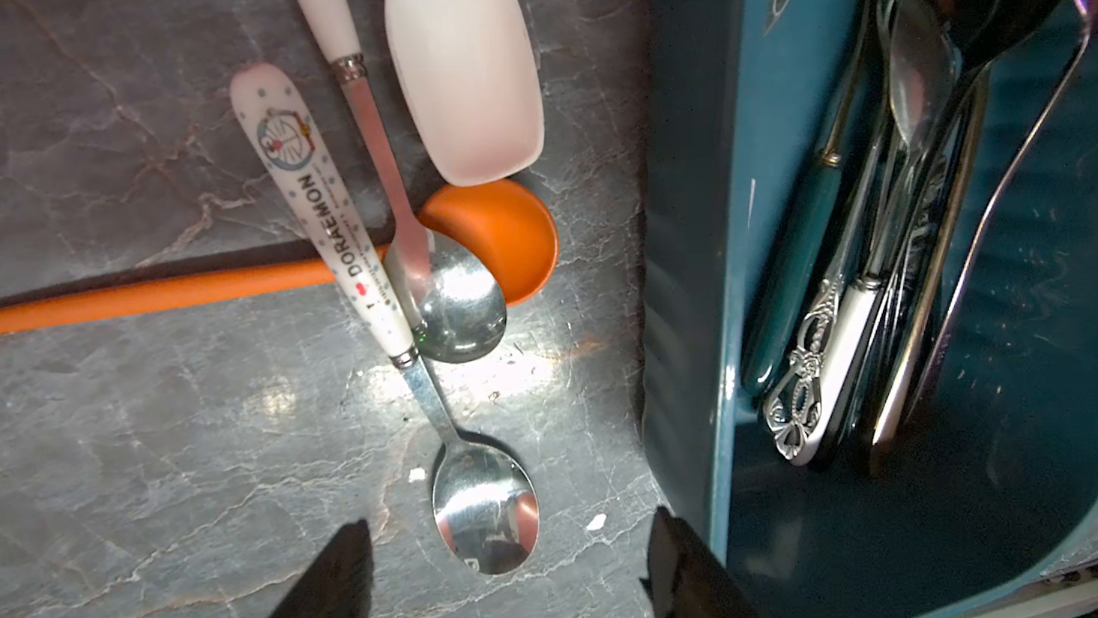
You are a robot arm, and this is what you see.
How big is the white handle located at (276, 121) along its longest side, in cm? Number only.
8.1

How much jaw opening does the white handle located at (276, 121) require, in cm? Number only.
1.4

Depth estimate for the white handle located at (276, 121), please. (Unit: cm) Number only.
12.1

